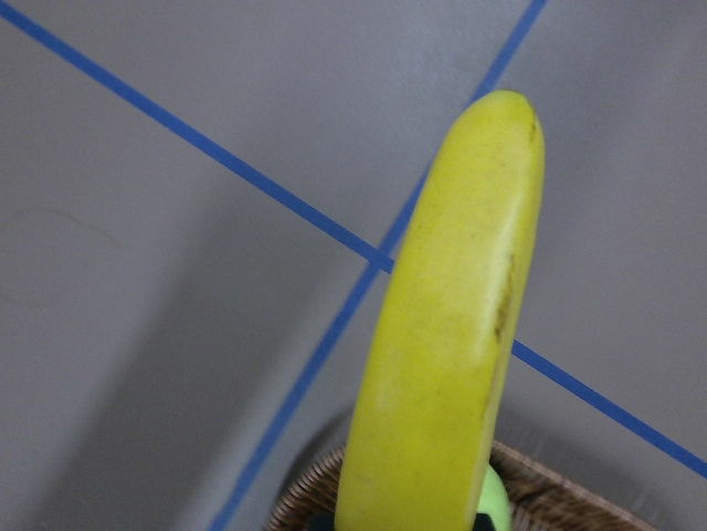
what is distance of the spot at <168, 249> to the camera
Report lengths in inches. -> approximately 14.2 in
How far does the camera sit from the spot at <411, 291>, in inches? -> approximately 5.4 in
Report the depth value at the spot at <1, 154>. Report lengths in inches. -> approximately 14.1 in
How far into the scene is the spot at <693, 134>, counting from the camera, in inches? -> approximately 15.4 in
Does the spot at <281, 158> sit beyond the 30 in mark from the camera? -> no
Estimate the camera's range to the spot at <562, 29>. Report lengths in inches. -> approximately 15.3 in
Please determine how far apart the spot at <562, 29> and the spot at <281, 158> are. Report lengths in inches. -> approximately 9.3 in
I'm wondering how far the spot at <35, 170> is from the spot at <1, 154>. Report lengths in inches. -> approximately 1.0 in
